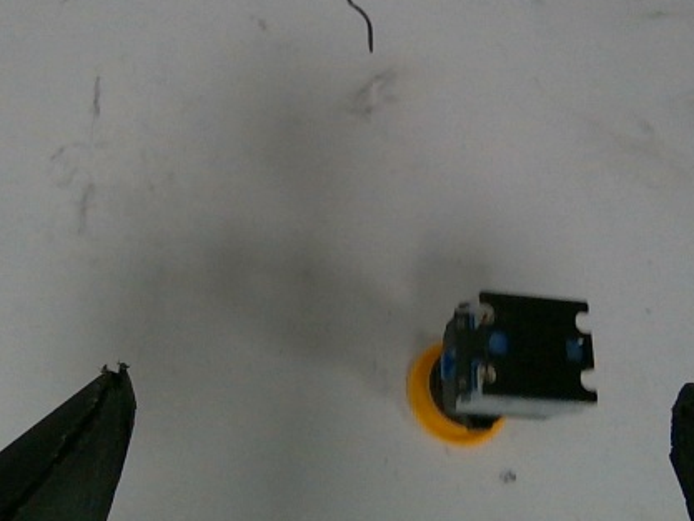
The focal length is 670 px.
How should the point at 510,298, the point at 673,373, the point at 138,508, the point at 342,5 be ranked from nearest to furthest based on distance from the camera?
1. the point at 510,298
2. the point at 138,508
3. the point at 673,373
4. the point at 342,5

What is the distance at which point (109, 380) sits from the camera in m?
0.09

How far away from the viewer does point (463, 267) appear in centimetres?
27.4

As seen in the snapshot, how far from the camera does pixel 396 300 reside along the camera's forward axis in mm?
265

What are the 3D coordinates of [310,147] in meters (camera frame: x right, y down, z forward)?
(-0.016, -0.049, 0.285)

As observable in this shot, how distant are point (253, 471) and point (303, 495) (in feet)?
0.06

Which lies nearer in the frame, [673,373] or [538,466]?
[538,466]

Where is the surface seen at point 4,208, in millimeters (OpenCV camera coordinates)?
(-134, -20, 256)

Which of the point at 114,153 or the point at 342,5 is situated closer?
the point at 114,153

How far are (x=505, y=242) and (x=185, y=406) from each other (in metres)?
0.14

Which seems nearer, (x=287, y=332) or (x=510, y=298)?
(x=510, y=298)

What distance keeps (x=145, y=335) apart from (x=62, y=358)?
1.18 inches

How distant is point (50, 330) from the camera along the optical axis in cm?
24.1

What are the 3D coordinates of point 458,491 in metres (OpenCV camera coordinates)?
(0.040, 0.083, 0.241)

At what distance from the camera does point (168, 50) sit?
293 millimetres

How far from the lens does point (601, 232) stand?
290mm

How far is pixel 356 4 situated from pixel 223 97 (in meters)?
0.08

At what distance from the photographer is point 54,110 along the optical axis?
27.4 cm

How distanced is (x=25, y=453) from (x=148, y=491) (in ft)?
0.53

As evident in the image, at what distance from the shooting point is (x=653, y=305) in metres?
0.28

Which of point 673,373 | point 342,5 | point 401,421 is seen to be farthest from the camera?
point 342,5

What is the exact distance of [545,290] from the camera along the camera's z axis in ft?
0.91

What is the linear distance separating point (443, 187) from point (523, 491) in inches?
4.93
